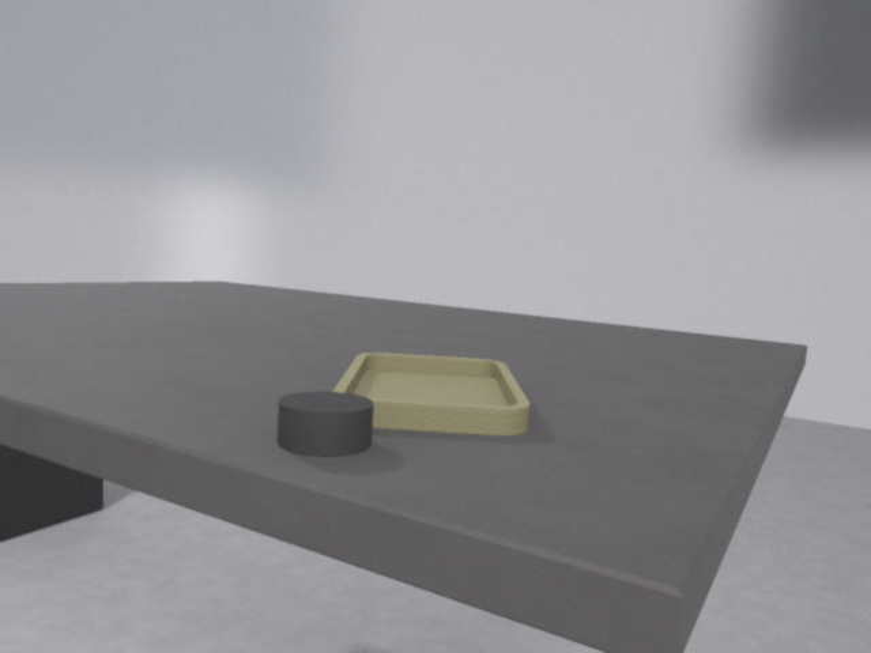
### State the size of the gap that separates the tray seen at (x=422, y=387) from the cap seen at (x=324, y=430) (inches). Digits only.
0.6

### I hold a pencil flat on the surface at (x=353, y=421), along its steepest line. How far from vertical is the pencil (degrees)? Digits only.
0

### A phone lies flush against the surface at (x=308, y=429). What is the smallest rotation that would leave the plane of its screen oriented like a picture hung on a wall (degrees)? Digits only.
0

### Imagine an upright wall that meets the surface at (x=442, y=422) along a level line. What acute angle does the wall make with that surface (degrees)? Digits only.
0

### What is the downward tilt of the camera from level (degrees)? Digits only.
6

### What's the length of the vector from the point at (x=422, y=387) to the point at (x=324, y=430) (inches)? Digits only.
7.0

